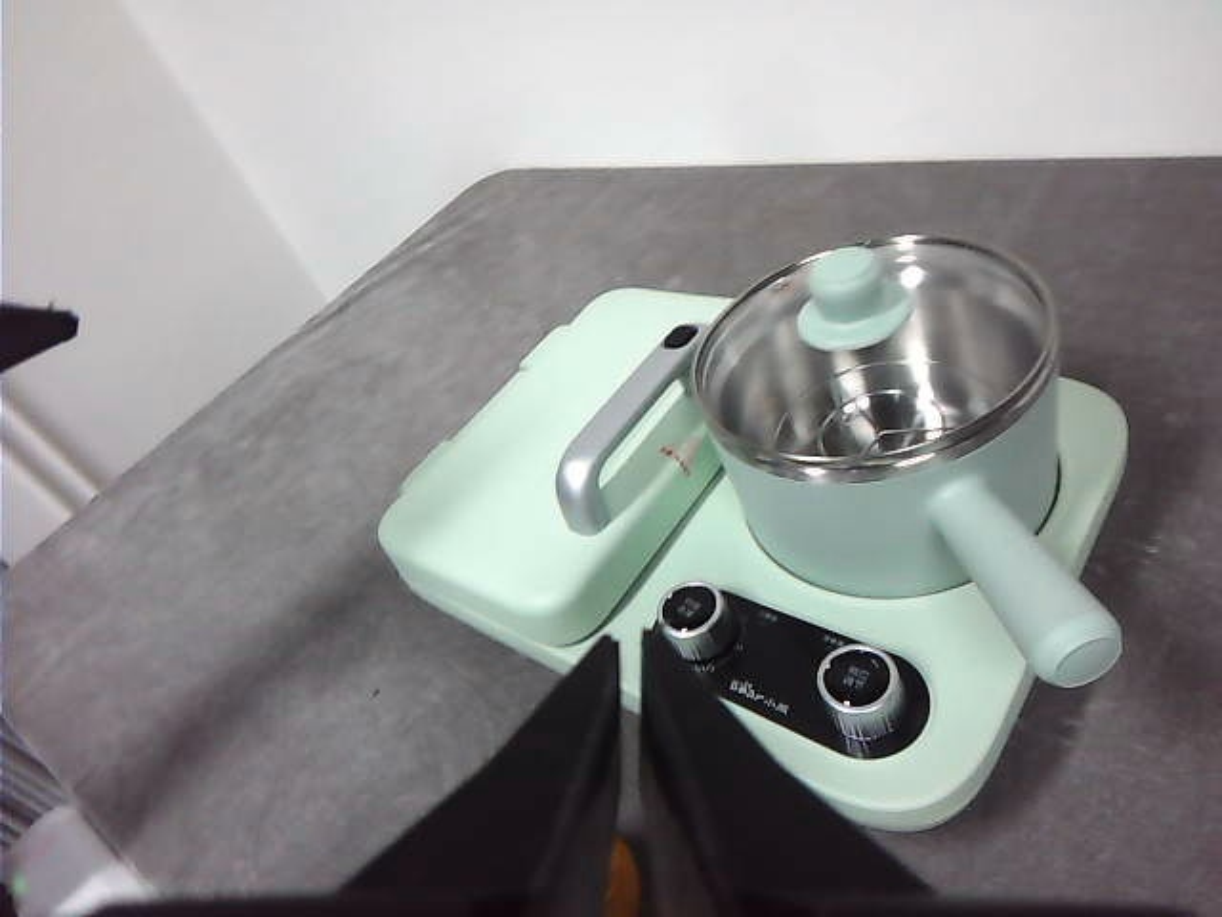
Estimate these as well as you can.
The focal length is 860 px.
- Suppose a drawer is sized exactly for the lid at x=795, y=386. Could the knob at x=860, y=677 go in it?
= yes
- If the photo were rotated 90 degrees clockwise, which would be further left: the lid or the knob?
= the knob
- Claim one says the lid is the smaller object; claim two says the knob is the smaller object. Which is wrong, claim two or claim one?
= claim one
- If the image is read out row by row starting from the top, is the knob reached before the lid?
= no
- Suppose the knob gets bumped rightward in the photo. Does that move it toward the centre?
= no
